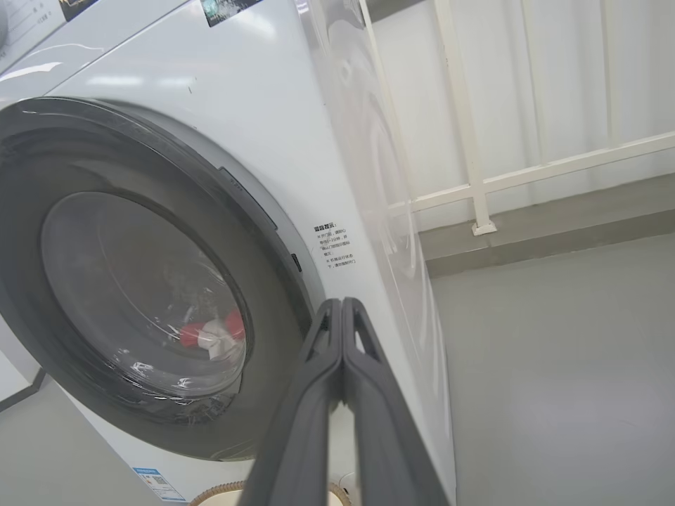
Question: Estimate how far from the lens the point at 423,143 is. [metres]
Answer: roughly 1.081 metres

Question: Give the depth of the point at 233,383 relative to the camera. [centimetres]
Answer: roughly 42.1 centimetres

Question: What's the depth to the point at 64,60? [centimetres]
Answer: roughly 30.3 centimetres

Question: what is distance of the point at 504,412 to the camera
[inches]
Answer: roughly 24.5 inches

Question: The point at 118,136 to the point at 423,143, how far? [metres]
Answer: roughly 0.955 metres

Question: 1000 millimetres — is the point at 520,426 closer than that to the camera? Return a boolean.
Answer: true

